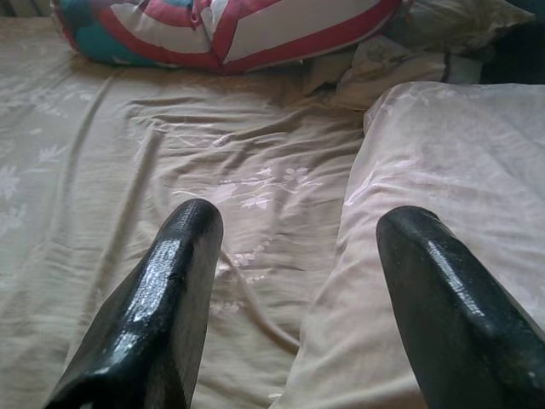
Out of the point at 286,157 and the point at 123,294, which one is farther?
the point at 286,157

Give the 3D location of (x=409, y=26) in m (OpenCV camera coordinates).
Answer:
(0.282, -0.374, 0.696)

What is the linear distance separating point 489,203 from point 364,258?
0.159 meters

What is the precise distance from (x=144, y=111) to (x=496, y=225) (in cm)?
68.5

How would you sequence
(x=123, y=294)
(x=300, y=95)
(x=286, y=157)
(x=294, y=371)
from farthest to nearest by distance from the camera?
1. (x=300, y=95)
2. (x=286, y=157)
3. (x=294, y=371)
4. (x=123, y=294)

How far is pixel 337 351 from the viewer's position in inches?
10.79

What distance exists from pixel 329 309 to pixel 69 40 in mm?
992

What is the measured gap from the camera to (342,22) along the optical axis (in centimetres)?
64.1

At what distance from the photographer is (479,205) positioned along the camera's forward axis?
0.363 metres

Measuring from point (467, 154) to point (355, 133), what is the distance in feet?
0.845

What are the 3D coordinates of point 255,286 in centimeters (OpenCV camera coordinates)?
(-2.3, 10.2, 42.6)

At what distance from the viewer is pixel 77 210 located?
53.4cm

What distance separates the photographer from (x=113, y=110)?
743 mm

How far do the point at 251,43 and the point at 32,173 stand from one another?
0.508 metres

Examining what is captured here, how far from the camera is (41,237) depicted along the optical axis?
0.497 m

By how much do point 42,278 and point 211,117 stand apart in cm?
43.1

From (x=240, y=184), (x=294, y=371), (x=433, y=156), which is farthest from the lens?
(x=240, y=184)

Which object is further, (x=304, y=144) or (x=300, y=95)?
(x=300, y=95)

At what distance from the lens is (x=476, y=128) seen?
18.59 inches

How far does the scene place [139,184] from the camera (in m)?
0.575

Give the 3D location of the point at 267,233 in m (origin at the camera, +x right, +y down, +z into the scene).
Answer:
(-0.009, 0.041, 0.490)

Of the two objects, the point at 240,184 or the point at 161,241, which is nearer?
the point at 161,241

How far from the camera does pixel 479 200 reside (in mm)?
370
